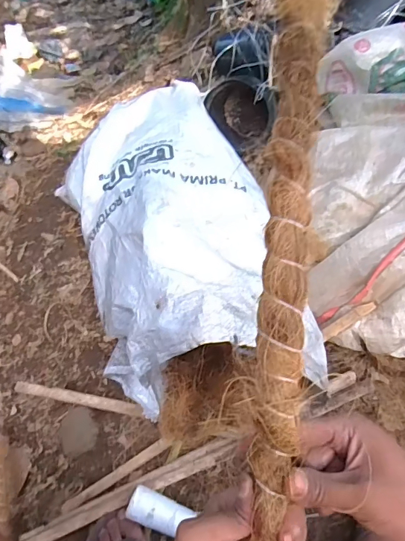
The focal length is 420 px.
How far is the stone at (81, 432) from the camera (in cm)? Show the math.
Edges: (78, 406), (78, 456)
True span ≈ 9.6 cm
Apparent span = 456 - 406 = 50 px
Depth = focal length · true span / apparent span = 420 · 9.6 / 50 = 80.6 cm
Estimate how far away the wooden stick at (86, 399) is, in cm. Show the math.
Edges: (14, 385), (142, 412)
True span ≈ 26.0 cm
Apparent span = √((142 - 14)² + (412 - 385)²) = 131 px
Depth = focal length · true span / apparent span = 420 · 26.0 / 131 = 83.4 cm
